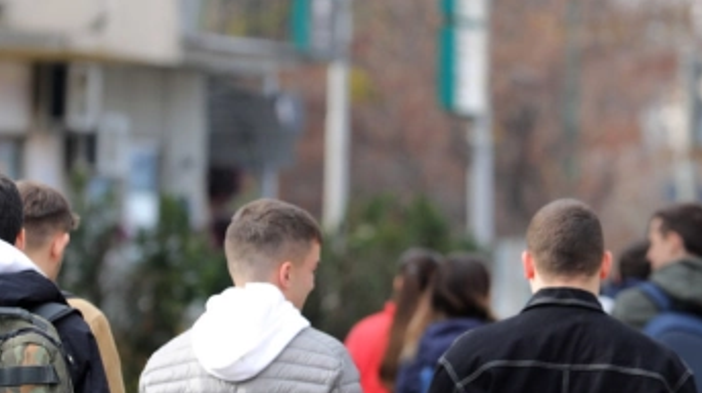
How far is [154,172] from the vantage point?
48282mm

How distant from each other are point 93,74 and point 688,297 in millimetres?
27698

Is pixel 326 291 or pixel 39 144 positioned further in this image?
pixel 39 144

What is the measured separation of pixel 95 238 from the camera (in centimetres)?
3027

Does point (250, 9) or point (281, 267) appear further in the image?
point (250, 9)

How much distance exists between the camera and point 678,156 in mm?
45567

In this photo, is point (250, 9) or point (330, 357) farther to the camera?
point (250, 9)

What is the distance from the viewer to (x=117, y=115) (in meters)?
46.1

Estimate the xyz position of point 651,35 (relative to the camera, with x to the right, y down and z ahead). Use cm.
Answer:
(552, -295, 7129)

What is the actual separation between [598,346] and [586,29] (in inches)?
1548

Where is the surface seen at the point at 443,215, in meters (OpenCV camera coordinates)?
(0.90, 0.19, 38.03)

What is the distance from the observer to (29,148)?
4335 cm

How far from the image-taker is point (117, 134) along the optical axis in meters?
45.7

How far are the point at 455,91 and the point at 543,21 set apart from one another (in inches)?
128

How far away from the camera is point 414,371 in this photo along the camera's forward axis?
1719 centimetres

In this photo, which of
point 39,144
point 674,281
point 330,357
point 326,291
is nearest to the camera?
point 330,357

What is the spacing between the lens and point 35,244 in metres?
12.2

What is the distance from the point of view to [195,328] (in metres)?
11.0

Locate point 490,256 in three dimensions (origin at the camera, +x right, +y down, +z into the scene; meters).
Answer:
(1.46, 0.63, 40.72)

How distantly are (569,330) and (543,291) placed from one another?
0.23m

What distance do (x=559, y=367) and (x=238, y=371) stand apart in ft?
3.46

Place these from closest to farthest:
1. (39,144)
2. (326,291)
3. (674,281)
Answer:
(674,281) → (326,291) → (39,144)

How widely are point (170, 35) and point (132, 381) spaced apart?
15.4 m
